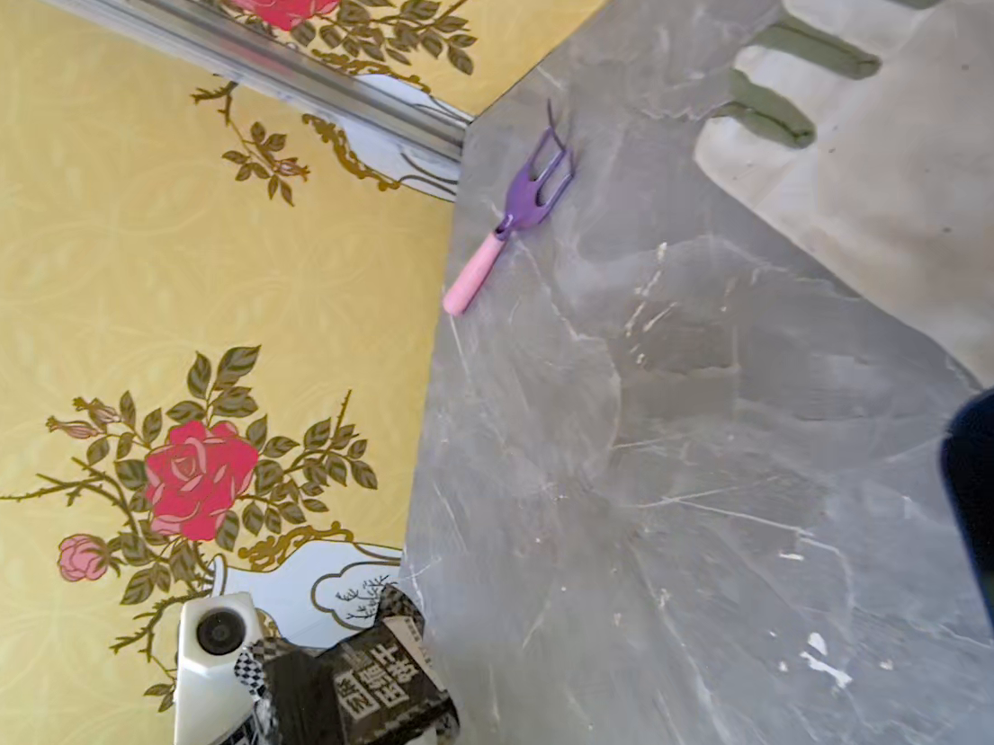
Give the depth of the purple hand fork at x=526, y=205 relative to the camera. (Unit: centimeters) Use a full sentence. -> The purple hand fork at x=526, y=205 appears at a camera distance of 55 centimetres.
